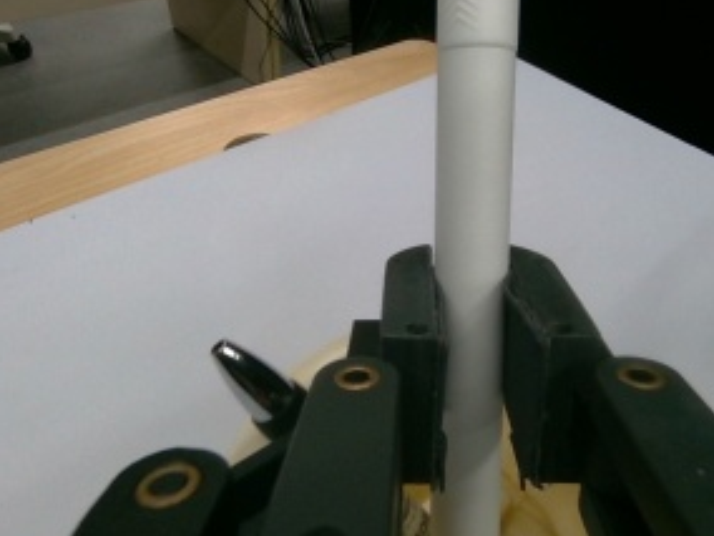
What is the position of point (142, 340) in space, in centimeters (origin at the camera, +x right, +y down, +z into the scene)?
(-9.5, 3.2, 25.3)

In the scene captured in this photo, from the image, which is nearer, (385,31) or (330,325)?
(330,325)

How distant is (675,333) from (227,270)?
23.1cm

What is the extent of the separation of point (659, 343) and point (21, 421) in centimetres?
28.4

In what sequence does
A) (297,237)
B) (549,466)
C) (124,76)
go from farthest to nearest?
(124,76), (297,237), (549,466)

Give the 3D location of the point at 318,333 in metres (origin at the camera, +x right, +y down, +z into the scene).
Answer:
(-0.018, 0.030, 0.258)

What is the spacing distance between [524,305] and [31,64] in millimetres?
1910

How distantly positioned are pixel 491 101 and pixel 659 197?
317 millimetres

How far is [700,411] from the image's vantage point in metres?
0.060

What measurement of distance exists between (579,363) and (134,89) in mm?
1692

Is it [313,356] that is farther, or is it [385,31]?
[385,31]

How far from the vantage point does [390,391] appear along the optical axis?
0.069 meters

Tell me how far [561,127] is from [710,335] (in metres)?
0.200

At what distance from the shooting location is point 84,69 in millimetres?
1625

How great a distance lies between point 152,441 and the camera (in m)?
0.219

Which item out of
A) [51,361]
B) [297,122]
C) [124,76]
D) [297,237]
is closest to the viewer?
[51,361]

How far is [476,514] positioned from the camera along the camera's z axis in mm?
94

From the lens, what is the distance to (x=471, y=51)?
0.084 meters

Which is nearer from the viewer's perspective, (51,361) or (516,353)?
(516,353)

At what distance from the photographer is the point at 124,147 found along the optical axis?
39.3 cm

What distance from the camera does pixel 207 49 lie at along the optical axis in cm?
173.5

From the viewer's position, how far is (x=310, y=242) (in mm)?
302

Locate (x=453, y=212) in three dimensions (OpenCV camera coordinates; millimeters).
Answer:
(16, -9, 90)
